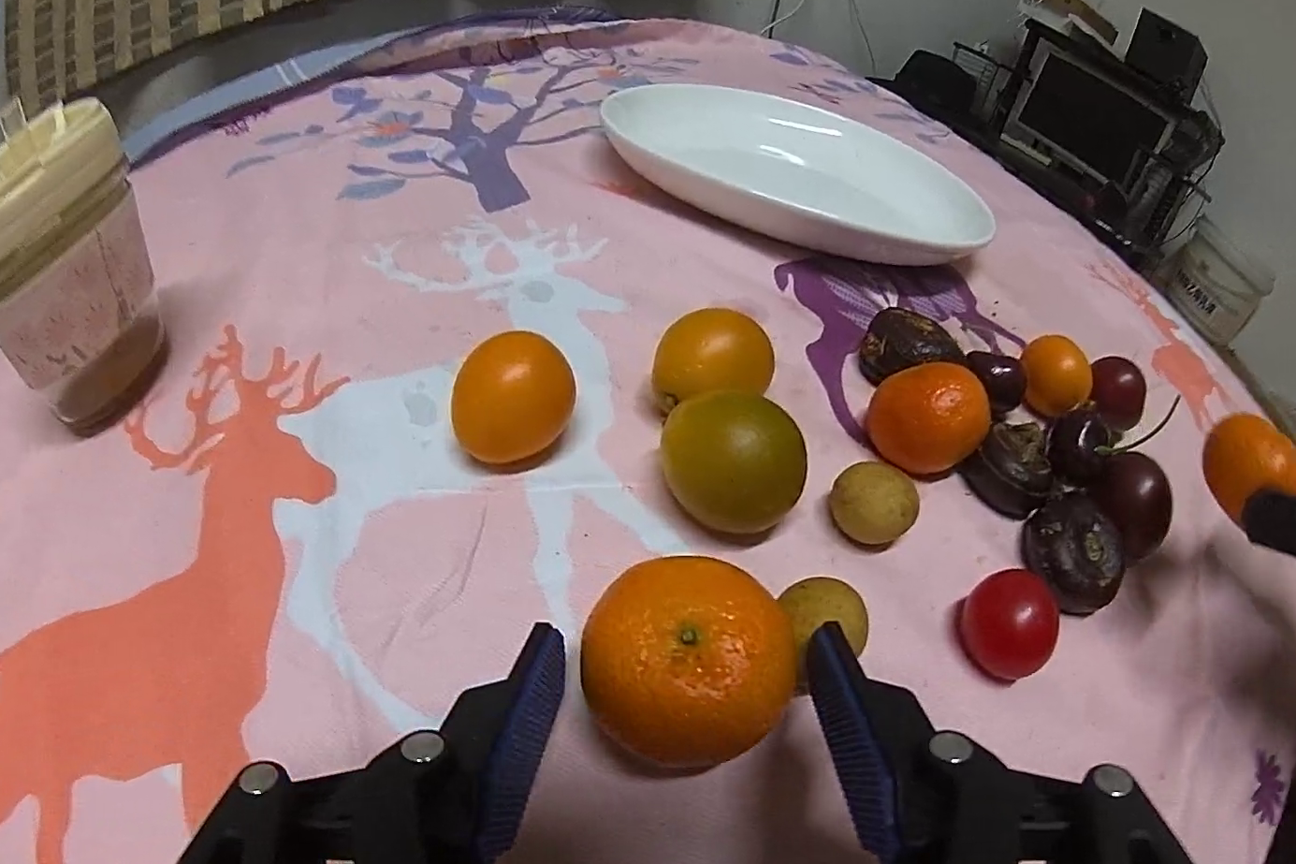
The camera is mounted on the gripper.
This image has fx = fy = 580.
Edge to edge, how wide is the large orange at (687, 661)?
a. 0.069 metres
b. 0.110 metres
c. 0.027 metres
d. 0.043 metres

d

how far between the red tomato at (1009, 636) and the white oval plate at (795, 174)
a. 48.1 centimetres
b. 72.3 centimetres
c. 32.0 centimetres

c

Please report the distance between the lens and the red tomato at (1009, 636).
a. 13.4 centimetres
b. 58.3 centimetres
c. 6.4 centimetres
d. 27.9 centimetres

a

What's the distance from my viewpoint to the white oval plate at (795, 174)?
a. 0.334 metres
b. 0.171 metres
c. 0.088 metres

a

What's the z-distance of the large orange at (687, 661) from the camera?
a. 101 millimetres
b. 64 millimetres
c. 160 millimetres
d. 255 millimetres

a

